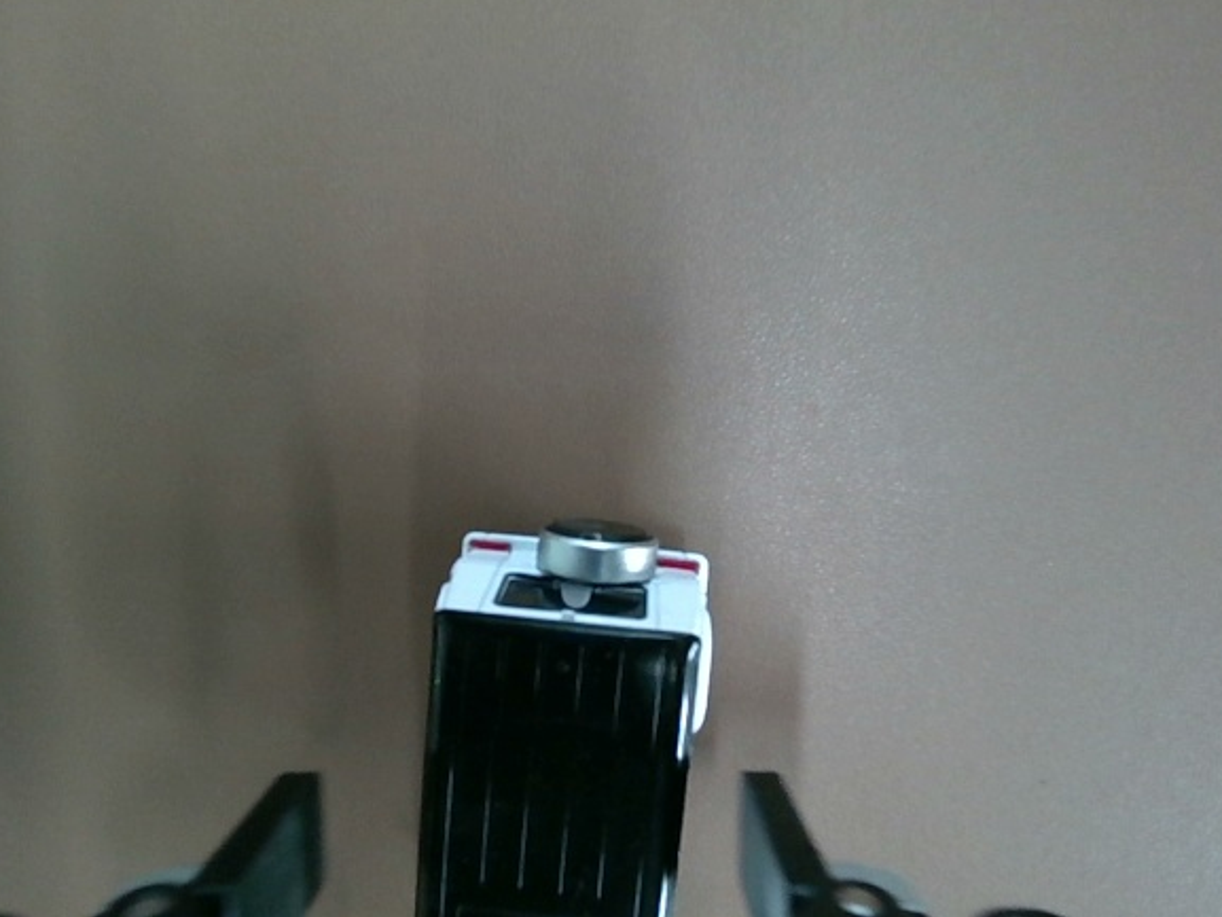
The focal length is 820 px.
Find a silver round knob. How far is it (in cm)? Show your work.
Pixel: (587, 551)
Endpoints: (538, 551), (655, 551)
Apparent size = 655 - 538 = 117 px
True size ≈ 2.0 cm
Depth = focal length × true size / apparent size = 820 × 2.0 / 117 = 14.0 cm
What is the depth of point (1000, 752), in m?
0.175
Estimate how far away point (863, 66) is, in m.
0.162
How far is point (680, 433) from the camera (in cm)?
17.2
